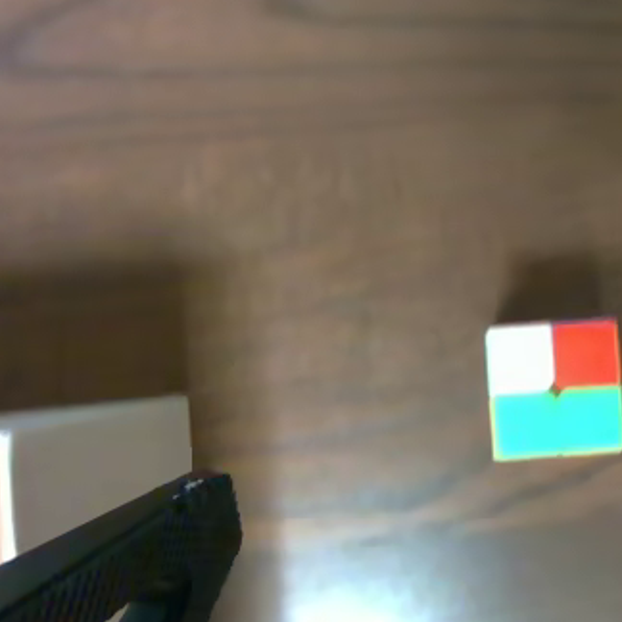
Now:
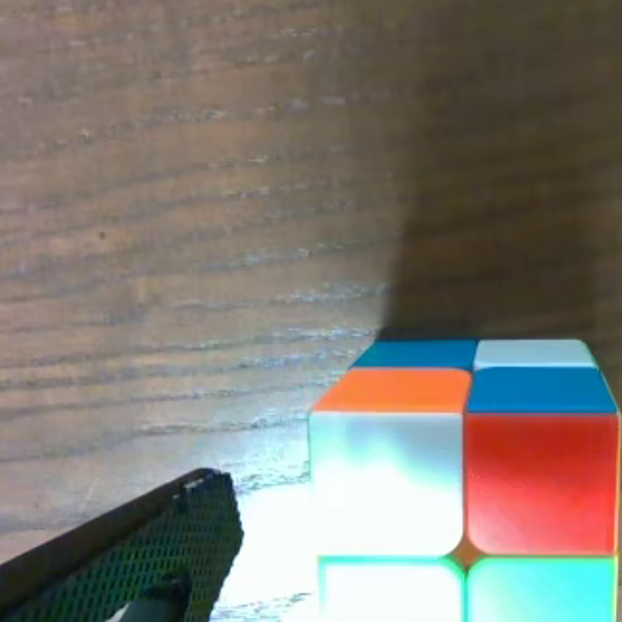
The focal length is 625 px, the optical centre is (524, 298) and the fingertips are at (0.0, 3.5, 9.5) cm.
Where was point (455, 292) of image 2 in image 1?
[532, 305]
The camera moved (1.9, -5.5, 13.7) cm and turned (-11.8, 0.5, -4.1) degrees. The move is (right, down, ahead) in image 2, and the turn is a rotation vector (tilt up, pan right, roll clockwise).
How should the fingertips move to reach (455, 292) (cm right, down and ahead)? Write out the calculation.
Same point in image 1: (532, 305)
Lens distortion: small
With the camera's turn undone = (532, 305) rotated by (11.8, -0.5, 4.1) degrees = (531, 175)
Shift in y = 175 - 292 = -117 px
Pixels from centre = 175 - 298 = -123 px
Depth = (focal length * move down - pixels from centre * move ahead) / shift = (625 * (-5.5) - (-123) * 13.7) / (-117) = (-3437.5 - (-1685.1)) / (-117) = -1752.4 / (-117) = 15.0 cm
Right of the camera = (x - centre x) * depth / focal length = (455 - 524) * 15.0 / 625 = -1.7 cm
Down from the camera = (y - centre y) * depth / focal length = (292 - 298) * 15.0 / 625 = -0.1 cm
From the fingertips = (right, down, depth) - fingertips = (-1.7, -0.1, 15.0) - (0.0, 3.5, 9.5) = (-1.7, -3.6, 5.5) cm
Between the fingers? no
